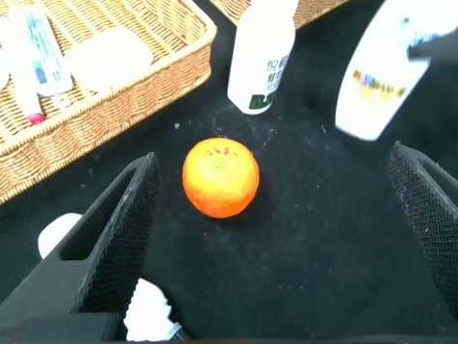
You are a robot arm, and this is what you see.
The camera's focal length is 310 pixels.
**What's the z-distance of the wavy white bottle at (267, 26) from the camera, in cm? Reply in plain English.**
The distance from the camera to the wavy white bottle at (267, 26) is 28.5 cm.

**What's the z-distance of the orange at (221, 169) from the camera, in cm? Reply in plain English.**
The distance from the camera to the orange at (221, 169) is 26.8 cm.

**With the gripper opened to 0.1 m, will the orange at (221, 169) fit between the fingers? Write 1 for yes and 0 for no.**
1

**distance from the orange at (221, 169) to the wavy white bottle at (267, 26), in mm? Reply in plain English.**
A string stretched from the orange at (221, 169) to the wavy white bottle at (267, 26) would measure 138 mm.

